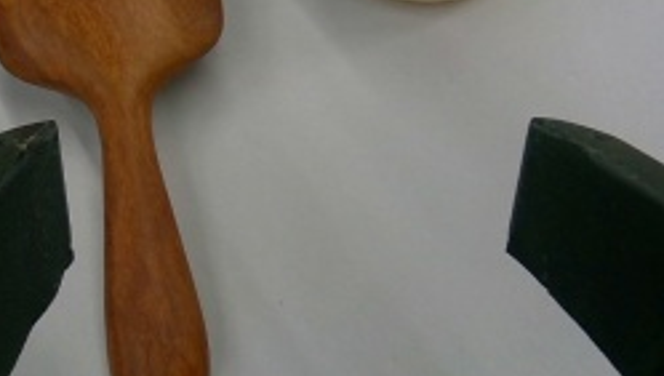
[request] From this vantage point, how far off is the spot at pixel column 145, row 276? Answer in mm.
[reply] Roughly 170 millimeters.
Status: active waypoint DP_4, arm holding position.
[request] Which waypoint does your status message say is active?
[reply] The active waypoint is DP_4.
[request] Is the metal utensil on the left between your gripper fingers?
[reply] Yes, but it looks wooden, not metal.
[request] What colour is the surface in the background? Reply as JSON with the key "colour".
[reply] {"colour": "light grey"}
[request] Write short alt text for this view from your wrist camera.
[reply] A smooth utensil with a long handle lies on a plain surface between two dark gripper fingers.
